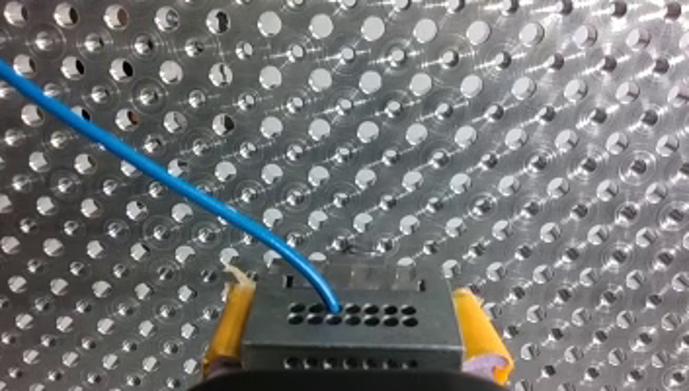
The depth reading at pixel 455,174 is 24.6 centimeters.
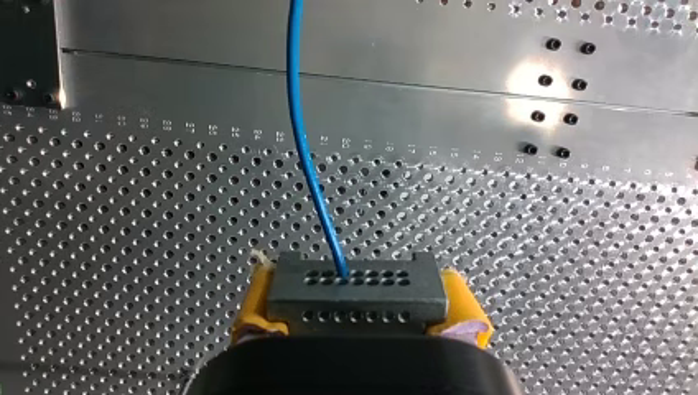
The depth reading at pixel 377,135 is 44.5 centimeters.
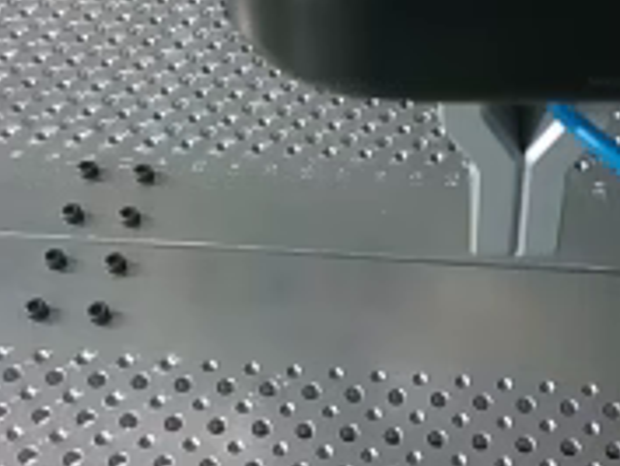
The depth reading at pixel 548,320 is 51.2 centimeters.
